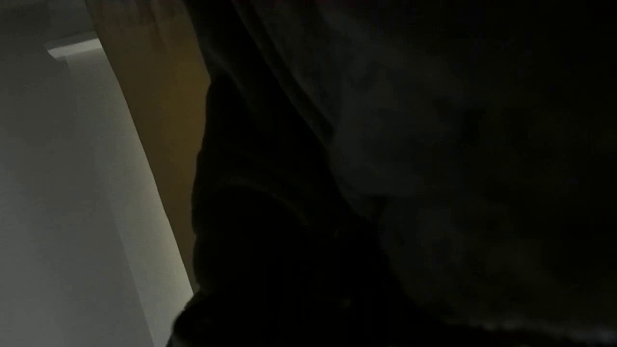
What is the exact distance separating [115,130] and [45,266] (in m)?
0.364

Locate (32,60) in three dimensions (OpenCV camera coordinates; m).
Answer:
(-0.720, -0.299, 0.918)

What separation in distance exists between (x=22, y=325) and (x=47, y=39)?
0.714 m

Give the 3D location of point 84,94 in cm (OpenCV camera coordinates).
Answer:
(-58.4, -20.8, 91.5)

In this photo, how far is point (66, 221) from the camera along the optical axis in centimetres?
86.4

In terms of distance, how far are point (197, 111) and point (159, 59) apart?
0.551 feet

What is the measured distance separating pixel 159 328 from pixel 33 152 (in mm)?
539

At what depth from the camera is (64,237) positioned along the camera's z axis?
2.818 ft

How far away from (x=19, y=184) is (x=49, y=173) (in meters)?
0.072

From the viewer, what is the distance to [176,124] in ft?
2.717

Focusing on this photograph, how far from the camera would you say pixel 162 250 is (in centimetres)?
85.8

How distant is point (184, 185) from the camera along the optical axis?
790mm

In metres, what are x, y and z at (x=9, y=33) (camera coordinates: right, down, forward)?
(-0.785, -0.370, 0.924)

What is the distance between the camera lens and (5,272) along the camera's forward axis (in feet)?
2.742

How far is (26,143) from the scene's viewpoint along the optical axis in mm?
884

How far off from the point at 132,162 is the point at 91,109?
179mm

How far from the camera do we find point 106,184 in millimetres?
883

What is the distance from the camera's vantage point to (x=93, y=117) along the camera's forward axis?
2.978 feet
